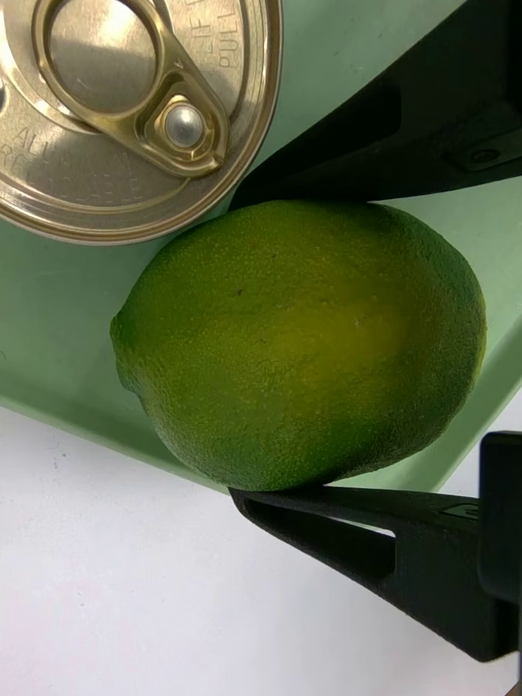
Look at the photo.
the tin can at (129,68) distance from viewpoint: 8.7 cm.
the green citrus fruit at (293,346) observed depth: 8.6 cm.
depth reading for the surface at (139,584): 16.8 cm.
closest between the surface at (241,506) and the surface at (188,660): The surface at (241,506).
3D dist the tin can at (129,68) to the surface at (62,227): 2.9 cm.
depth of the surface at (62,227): 9.1 cm.
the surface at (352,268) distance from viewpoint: 8.8 cm.
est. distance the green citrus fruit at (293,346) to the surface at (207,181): 3.7 cm.
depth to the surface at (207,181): 9.6 cm.
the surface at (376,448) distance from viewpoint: 9.6 cm.
